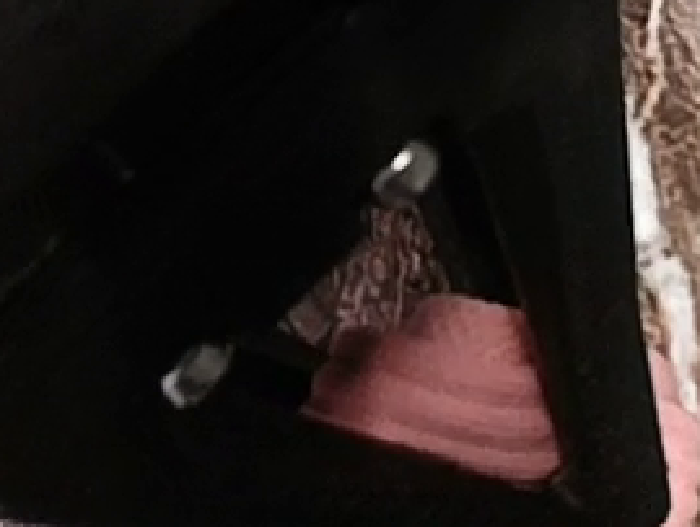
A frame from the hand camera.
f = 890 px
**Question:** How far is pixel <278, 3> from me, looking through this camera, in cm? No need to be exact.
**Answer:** 5 centimeters

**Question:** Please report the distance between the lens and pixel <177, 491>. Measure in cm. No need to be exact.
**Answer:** 7 centimeters

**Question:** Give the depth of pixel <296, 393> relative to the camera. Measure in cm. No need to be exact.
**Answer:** 11 centimeters

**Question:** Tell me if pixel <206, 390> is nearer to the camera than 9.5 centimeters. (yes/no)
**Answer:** Yes

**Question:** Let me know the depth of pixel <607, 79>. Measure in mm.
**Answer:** 67 millimeters

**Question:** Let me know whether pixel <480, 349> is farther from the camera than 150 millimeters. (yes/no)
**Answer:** No

